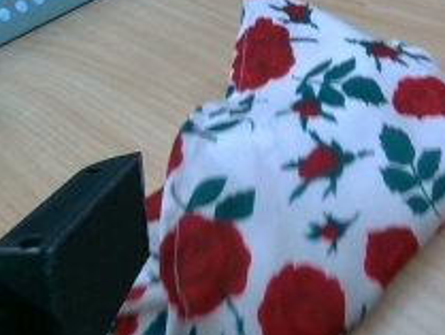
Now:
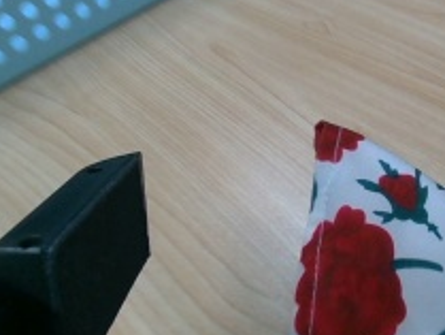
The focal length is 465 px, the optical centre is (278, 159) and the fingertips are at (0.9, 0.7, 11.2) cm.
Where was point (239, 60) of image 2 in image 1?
[205, 2]
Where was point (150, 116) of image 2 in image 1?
[140, 38]
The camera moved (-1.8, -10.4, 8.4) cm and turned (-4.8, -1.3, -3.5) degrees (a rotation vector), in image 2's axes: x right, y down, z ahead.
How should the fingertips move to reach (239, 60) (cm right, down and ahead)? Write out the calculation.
In image 1: (205, 2)
Lens distortion: small
Corrected for the turn = (205, 2) rotated by (4.8, 1.3, 3.5) degrees = (225, -46)
Parallax in y = -46 - 60 = -106 px
Pixels from centre = -46 - 159 = -205 px
Depth = (focal length * move down - pixels from centre * move ahead) / parallax = (465 * (-10.4) - (-205) * 8.4) / (-106) = (-4836 - (-1722)) / (-106) = -3114 / (-106) = 29.4 cm
Right of the camera = (x - centre x) * depth / focal length = (239 - 278) * 29.4 / 465 = -2.5 cm
Down from the camera = (y - centre y) * depth / focal length = (60 - 159) * 29.4 / 465 = -6.3 cm
Offset = (right, down, depth) - fingertips = (-2.5, -6.3, 29.4) - (0.9, 0.7, 11.2) = (-3.4, -7.0, 18.2) cm
Is that point where the fingertips would close? no
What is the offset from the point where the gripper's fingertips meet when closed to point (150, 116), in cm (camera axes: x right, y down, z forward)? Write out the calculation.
In image 1: (140, 38)
Lens distortion: small
Corrected for the turn = (140, 38) rotated by (4.8, 1.3, 3.5) degrees = (157, -12)
Parallax in y = -12 - 116 = -128 px
Pixels from centre = -12 - 159 = -171 px
Depth = (focal length * move down - pixels from centre * move ahead) / parallax = (465 * (-10.4) - (-171) * 8.4) / (-128) = (-4836 - (-1436.4)) / (-128) = -3399.6 / (-128) = 26.6 cm
Right of the camera = (x - centre x) * depth / focal length = (150 - 278) * 26.6 / 465 = -7.3 cm
Down from the camera = (y - centre y) * depth / focal length = (116 - 159) * 26.6 / 465 = -2.5 cm
Offset = (right, down, depth) - fingertips = (-7.3, -2.5, 26.6) - (0.9, 0.7, 11.2) = (-8.2, -3.2, 15.4) cm
Is that point where the fingertips would close? no
